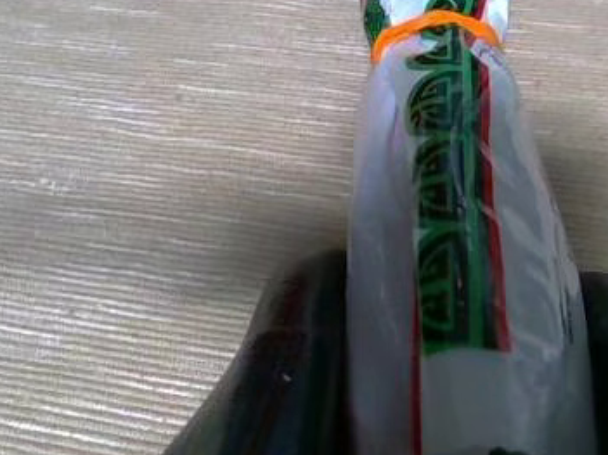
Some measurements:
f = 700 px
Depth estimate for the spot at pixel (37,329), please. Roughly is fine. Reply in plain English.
Around 11 centimeters.
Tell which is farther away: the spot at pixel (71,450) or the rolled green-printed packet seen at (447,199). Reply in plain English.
That's the spot at pixel (71,450).
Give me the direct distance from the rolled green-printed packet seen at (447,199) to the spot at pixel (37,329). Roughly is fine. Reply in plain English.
Best guess: 7 centimeters.
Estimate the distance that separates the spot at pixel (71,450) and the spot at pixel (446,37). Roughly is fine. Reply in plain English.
Straight line: 8 centimeters.
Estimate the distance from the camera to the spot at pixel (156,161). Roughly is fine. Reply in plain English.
That's 13 centimeters.
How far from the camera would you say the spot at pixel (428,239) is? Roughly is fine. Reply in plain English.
About 7 centimeters.
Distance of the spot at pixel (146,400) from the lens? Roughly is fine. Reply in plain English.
Roughly 10 centimeters from the viewpoint.
